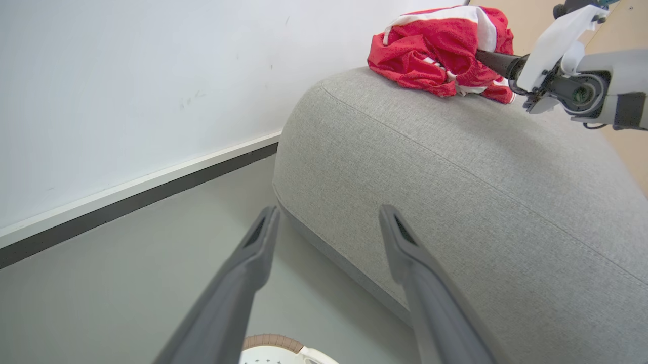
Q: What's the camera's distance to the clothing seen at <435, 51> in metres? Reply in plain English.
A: 0.346 m from the camera.
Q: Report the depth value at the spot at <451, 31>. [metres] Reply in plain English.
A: Roughly 0.318 m.
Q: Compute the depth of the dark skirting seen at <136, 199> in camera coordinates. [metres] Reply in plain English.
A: Maybe 0.485 m.
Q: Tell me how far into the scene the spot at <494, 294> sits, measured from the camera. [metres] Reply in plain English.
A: Around 0.282 m.
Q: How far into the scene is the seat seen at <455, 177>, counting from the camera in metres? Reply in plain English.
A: Depth: 0.285 m.
